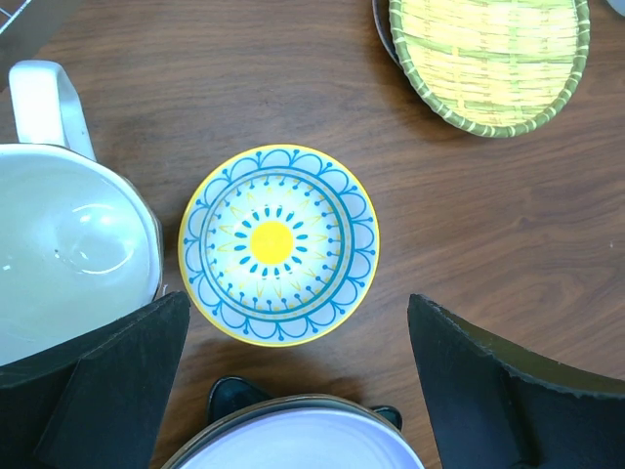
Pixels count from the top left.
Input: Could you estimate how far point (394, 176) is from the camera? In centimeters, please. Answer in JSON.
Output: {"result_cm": 30.9}
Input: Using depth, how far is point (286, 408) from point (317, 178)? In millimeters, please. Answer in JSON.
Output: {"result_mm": 141}
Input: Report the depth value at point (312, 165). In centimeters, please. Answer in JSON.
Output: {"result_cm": 23.5}
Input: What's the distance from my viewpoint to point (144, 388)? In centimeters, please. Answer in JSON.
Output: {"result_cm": 10.7}
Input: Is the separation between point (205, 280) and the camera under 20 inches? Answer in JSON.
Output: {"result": true}
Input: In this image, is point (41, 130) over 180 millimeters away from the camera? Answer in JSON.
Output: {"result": false}
